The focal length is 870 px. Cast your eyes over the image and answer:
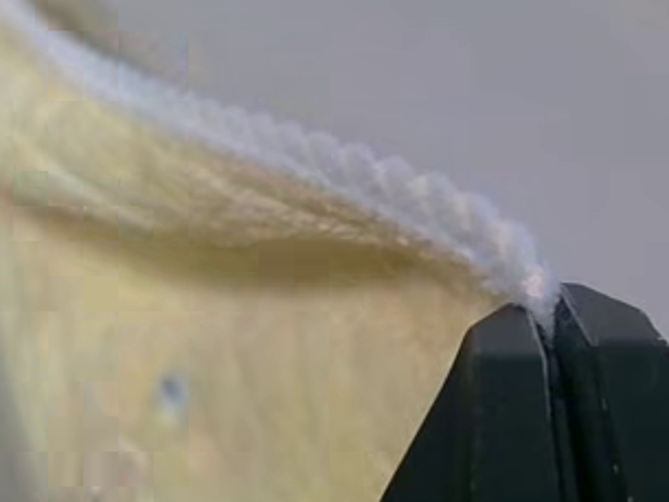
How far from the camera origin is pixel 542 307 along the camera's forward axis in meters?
0.091

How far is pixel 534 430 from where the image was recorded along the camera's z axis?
0.224 ft

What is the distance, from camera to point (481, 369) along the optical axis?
0.246 ft

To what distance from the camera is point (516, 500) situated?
63 mm

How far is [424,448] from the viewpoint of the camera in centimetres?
7.1

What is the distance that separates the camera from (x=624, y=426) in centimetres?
6.7
